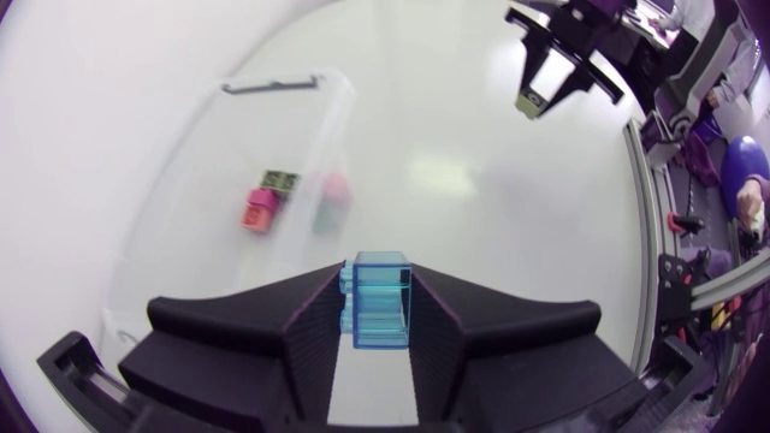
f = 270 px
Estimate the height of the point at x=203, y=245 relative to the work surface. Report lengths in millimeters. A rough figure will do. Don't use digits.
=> Zero millimetres
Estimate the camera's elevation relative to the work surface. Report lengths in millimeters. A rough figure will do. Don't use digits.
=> Three hundred seventeen millimetres
